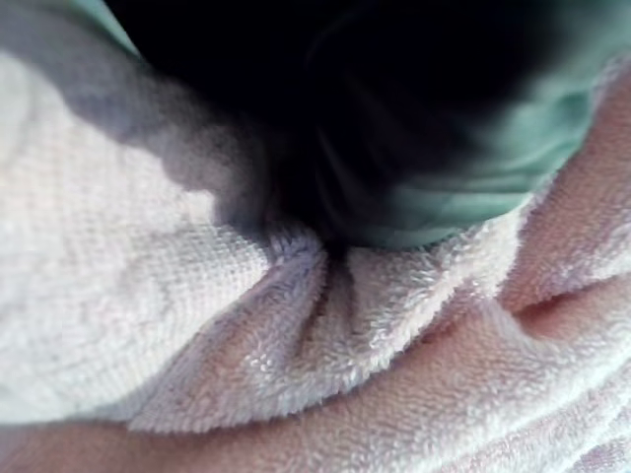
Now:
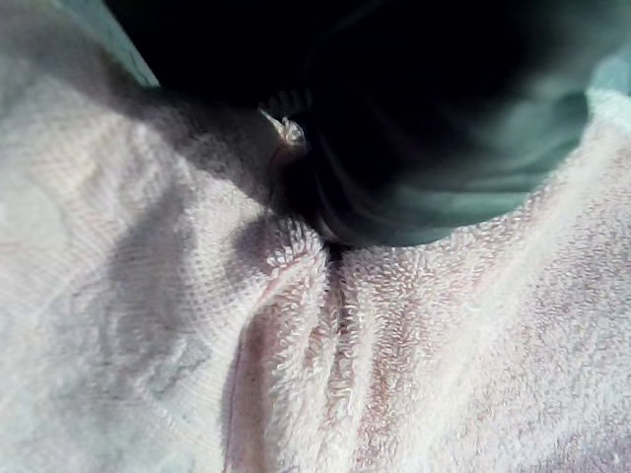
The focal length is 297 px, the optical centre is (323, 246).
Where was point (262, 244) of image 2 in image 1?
moved
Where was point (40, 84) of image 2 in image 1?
out of view
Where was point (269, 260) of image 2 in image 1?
moved
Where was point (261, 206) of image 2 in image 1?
moved
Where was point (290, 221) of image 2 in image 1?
moved
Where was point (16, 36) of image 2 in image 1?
out of view
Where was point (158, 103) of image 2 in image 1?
moved
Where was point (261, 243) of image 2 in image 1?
moved
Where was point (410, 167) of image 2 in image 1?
on the gripper
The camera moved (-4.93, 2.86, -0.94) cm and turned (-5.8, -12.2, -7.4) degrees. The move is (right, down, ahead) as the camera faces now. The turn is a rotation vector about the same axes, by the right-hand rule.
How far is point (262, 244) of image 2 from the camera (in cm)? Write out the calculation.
Match in image 1: it moved, so can't triangulate
Estimated depth ≈ 6.6 cm
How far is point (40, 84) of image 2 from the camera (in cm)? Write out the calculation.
Match in image 1: out of view, so can't triangulate
Estimated depth ≈ 6.5 cm
